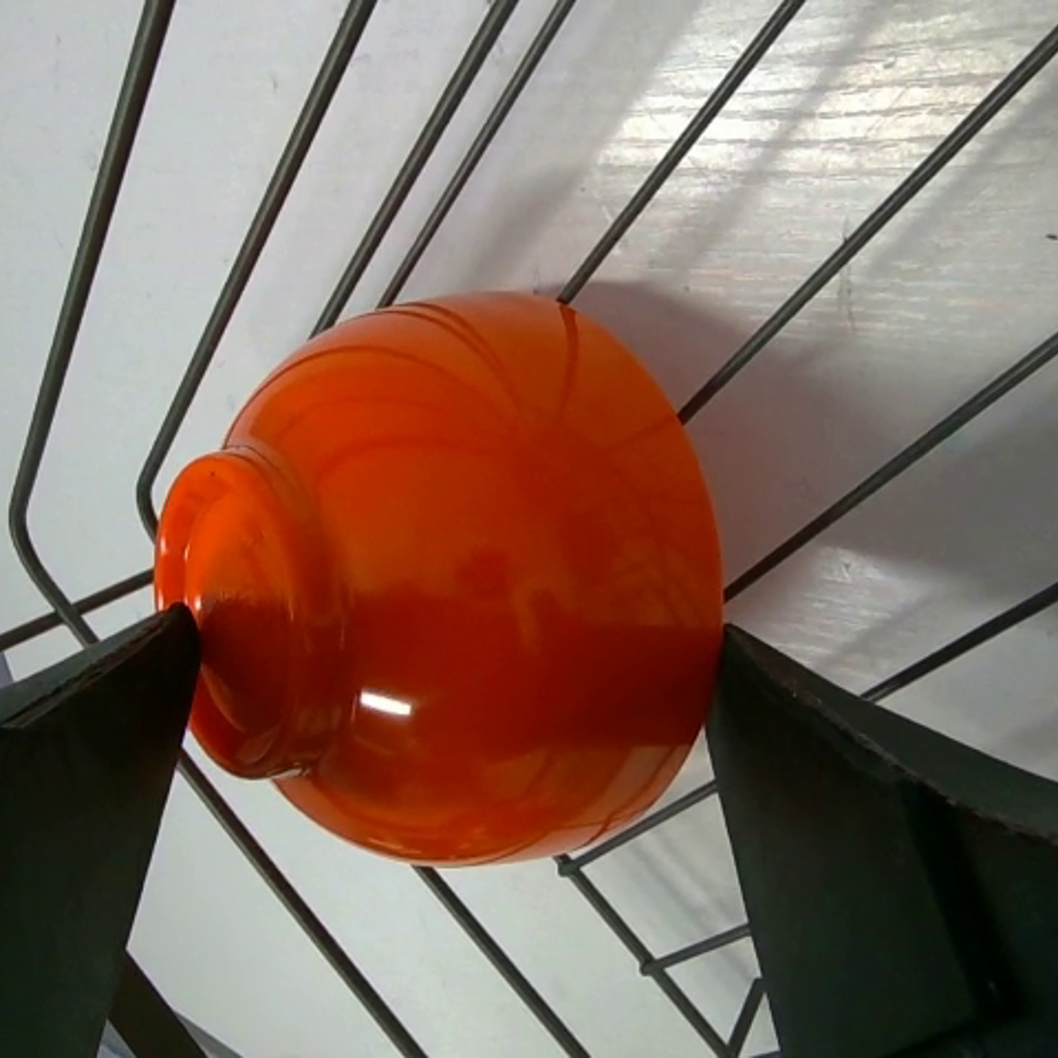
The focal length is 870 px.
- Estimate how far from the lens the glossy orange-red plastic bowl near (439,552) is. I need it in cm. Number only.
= 11.8
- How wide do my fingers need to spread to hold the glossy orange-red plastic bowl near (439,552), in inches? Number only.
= 3.3
